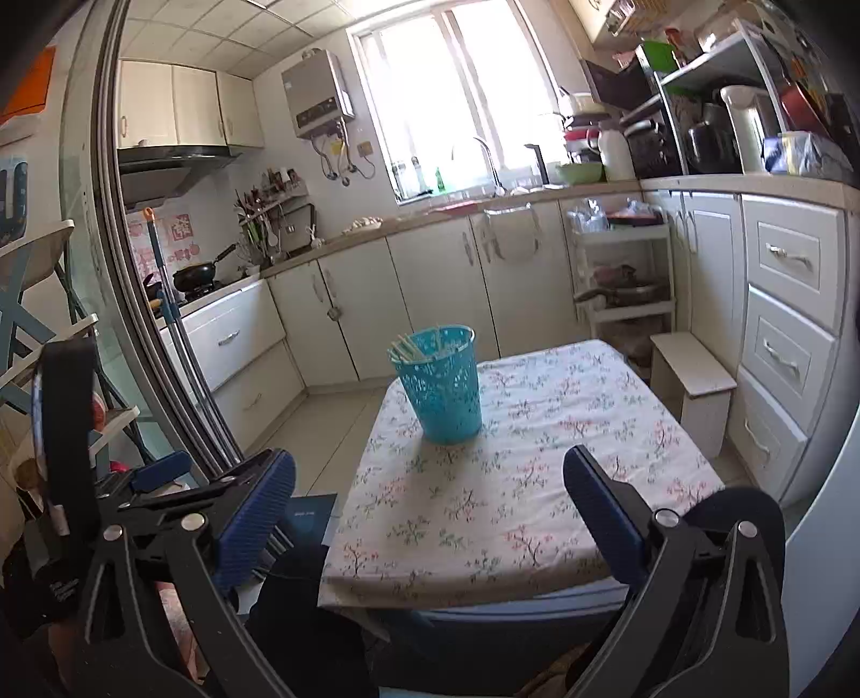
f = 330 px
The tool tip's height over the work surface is 24 cm.
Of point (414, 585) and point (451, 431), point (451, 431) is higher.
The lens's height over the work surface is 32 cm.
